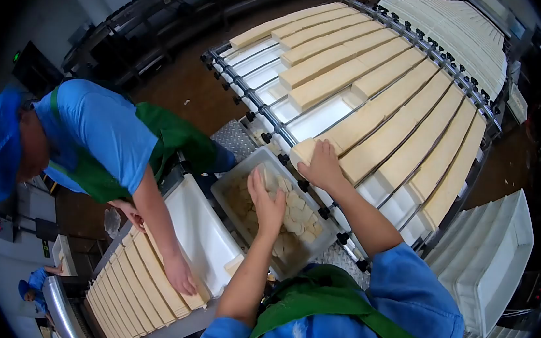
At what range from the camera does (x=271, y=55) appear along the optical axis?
0.79m

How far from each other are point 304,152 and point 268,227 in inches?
8.05

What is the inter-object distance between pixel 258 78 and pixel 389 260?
0.73 metres

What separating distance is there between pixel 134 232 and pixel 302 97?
802mm

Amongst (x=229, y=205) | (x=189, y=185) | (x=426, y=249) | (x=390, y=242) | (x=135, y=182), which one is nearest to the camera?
(x=390, y=242)

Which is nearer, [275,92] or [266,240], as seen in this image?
[266,240]

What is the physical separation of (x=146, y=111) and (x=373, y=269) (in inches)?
31.73

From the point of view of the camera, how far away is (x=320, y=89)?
0.61 metres

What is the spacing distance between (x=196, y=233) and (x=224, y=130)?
4.133ft

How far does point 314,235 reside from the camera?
1.07 metres

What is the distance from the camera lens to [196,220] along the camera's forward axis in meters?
0.63

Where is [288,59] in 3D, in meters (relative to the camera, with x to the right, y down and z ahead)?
(0.067, -0.419, 0.684)

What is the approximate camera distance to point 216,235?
0.60 metres

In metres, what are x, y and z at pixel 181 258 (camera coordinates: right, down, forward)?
(-0.250, 0.249, 0.480)

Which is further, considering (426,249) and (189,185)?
(189,185)

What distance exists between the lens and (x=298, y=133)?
0.61 meters

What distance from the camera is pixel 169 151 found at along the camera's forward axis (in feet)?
2.10

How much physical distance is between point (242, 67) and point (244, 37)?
6.69 inches

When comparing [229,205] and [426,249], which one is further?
[229,205]

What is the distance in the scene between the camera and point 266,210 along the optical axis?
42.5 centimetres

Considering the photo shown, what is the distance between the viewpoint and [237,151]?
1.70m

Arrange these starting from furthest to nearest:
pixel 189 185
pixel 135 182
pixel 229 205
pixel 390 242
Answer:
pixel 229 205 → pixel 189 185 → pixel 135 182 → pixel 390 242

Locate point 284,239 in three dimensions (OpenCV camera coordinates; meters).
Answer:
(0.076, 0.394, 1.062)
